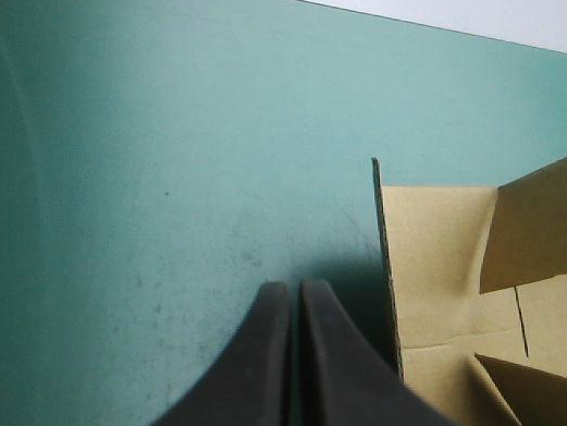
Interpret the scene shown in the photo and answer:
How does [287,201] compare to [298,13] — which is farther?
[298,13]

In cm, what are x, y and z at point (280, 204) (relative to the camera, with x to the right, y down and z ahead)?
(-0.3, -0.7, 41.8)

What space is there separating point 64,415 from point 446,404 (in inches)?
8.47

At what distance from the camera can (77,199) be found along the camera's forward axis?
1.209 feet

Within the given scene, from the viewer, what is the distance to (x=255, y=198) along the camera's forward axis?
41.4cm

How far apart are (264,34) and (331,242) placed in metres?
0.23

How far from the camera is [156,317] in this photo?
0.34 meters

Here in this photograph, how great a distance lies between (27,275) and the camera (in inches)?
13.12

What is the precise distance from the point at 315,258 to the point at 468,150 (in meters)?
0.22

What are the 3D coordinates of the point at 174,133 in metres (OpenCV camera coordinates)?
(-0.086, -0.063, 0.422)

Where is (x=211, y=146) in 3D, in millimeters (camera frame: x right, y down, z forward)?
(-57, -53, 427)

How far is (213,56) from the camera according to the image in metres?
0.48

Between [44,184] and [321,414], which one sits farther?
[44,184]

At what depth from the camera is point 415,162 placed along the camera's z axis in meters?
0.49

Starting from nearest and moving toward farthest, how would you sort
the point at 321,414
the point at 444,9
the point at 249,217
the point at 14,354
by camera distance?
the point at 321,414
the point at 14,354
the point at 249,217
the point at 444,9

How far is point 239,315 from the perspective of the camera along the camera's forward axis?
36.1cm

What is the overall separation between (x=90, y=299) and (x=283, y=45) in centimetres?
30.7

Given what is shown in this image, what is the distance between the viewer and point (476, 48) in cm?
62.0

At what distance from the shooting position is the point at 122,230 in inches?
14.44

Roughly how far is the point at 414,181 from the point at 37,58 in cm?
32.7

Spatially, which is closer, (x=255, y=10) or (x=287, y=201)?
(x=287, y=201)

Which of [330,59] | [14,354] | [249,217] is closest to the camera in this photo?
[14,354]

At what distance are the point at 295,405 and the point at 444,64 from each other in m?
0.41
